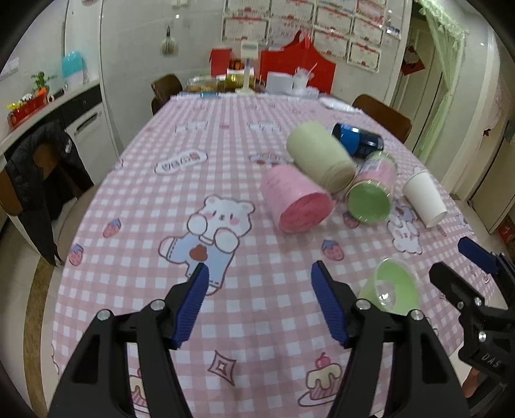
- I'm curious how wide the pink cup at (297, 204) is. Tell me briefly.
- Just about 0.059 meters.
- What's the physical length of the pink cup at (297, 204)? Tell me briefly.
- I'd say 0.084 meters.
- Checking: how far is the pink cup at (297, 204) from my camera right now? Tell me briefly.
- It's about 0.198 meters away.
- How distant is the white paper cup at (419, 189) from the pink cup at (297, 204)? Tell me briefly.
- Close to 0.255 meters.
